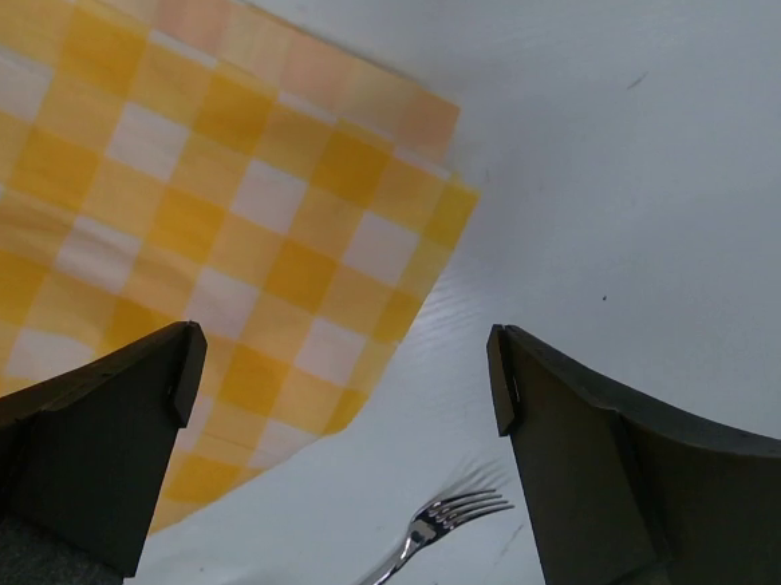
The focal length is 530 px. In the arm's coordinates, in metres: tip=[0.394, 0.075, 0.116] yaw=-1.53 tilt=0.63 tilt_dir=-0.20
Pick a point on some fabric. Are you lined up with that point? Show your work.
Fabric: pixel (152, 155)
Where the gripper would land if it went straight down: (318, 261)
Offset right in the picture ≈ -0.066 m
Offset up in the picture ≈ 0.046 m
Picture right, in the arm's axes = (cos(yaw), sin(yaw)) = (cos(-1.53), sin(-1.53)) = (0.041, -0.999)
Picture up, in the arm's axes = (-sin(yaw), cos(yaw)) = (0.999, 0.041)
Move = offset right * picture right + offset up * picture up = -0.066 * (0.041, -0.999) + 0.046 * (0.999, 0.041) = (0.043, 0.068) m
Target = tip + move = (0.394, 0.075) + (0.043, 0.068) = (0.437, 0.143) m
Length of the move = sqrt(0.043^2 + 0.068^2) = 0.080 m
Lined up (within 0.02 m)? 0.080 >= 0.02, so no
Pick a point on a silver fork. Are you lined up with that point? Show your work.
Silver fork: pixel (457, 506)
Where the gripper would land if it went straight down: (318, 261)
Offset right in the picture ≈ 0.079 m
Offset up in the picture ≈ -0.156 m
Picture right, in the arm's axes = (cos(yaw), sin(yaw)) = (cos(-1.53), sin(-1.53)) = (0.041, -0.999)
Picture up, in the arm's axes = (-sin(yaw), cos(yaw)) = (0.999, 0.041)
Move = offset right * picture right + offset up * picture up = 0.079 * (0.041, -0.999) + (-0.156) * (0.999, 0.041) = (-0.153, -0.085) m
Target = tip + move = (0.394, 0.075) + (-0.153, -0.085) = (0.241, -0.010) m
Length of the move = sqrt((-0.153)^2 + (-0.085)^2) = 0.175 m
Lined up (within 0.02 m)? 0.175 >= 0.02, so no
